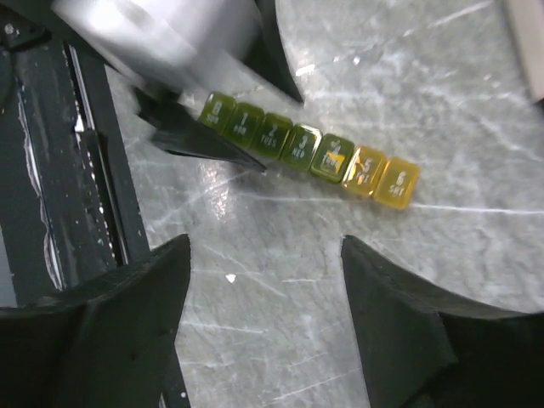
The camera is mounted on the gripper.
Give me the range from the camera to the point at <265, 183>. Round it. Tell me briefly.
Somewhere near 13 inches.
Need the farther of the point at <468, 325> and the point at <362, 279> from the camera. Tell me briefly.
The point at <362, 279> is more distant.
how far between the point at <420, 176> and the point at <28, 309>
Round it. Tell me briefly.
~12 inches
